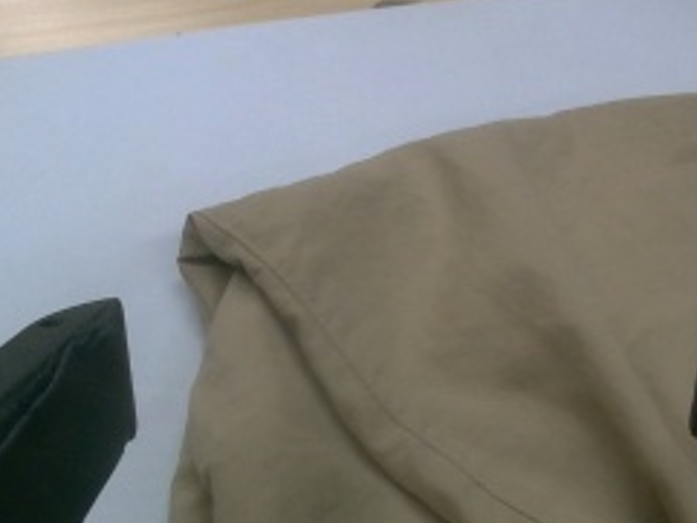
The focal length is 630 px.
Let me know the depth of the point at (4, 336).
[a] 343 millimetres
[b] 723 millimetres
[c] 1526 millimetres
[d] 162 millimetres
[d] 162 millimetres
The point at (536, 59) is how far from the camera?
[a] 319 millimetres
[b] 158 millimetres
[a] 319 millimetres
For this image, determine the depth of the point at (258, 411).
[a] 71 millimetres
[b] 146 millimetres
[b] 146 millimetres
